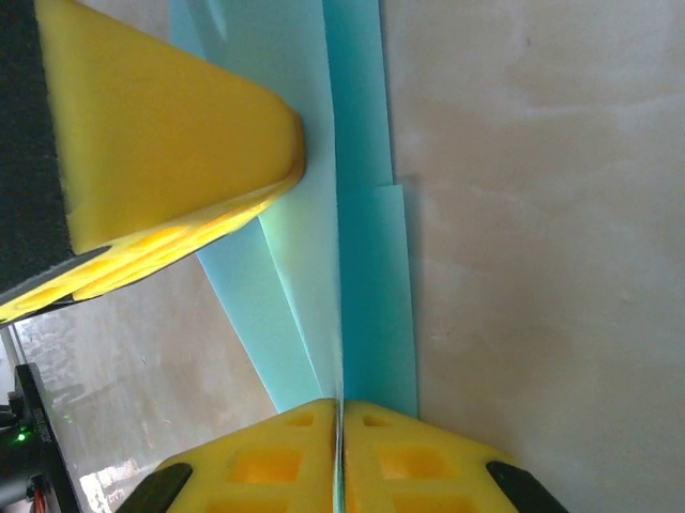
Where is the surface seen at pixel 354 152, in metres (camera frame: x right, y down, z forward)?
(0.003, -0.023, 0.089)

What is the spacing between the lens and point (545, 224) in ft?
0.217

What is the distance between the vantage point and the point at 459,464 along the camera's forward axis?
0.209 ft

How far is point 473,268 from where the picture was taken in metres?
0.075

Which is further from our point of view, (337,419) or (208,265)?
(208,265)

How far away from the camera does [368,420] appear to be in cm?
8.0

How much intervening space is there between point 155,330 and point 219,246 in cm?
6.9

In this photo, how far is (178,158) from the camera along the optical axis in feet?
0.211

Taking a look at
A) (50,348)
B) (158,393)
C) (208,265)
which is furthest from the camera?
(50,348)

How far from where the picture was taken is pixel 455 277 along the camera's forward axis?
0.256 ft

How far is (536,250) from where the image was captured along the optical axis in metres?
0.067

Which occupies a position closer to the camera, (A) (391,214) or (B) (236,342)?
(A) (391,214)

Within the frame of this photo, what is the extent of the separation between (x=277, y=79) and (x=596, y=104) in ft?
0.230

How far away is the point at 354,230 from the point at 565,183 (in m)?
0.041

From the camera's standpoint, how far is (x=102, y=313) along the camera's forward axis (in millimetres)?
232

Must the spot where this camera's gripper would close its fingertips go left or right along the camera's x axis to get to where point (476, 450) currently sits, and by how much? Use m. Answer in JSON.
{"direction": "right", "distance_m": 0.021}

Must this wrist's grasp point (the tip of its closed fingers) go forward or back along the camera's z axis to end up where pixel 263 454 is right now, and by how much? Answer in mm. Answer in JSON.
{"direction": "back", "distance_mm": 23}

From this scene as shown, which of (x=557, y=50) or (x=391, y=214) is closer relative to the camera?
(x=557, y=50)

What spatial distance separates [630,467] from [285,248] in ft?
0.263

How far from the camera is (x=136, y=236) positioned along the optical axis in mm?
62

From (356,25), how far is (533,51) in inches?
1.51

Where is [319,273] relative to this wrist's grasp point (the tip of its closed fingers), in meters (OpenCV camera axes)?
(-0.006, -0.032, 0.005)

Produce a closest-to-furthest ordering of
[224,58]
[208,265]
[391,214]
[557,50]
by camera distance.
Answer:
[557,50] → [391,214] → [224,58] → [208,265]

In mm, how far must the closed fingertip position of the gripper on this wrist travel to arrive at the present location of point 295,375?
23

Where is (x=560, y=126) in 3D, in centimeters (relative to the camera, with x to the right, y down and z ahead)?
(3.3, -2.1, 6.4)

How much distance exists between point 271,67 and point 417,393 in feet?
0.274

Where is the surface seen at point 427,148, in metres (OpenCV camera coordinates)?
(0.016, -0.022, 0.080)
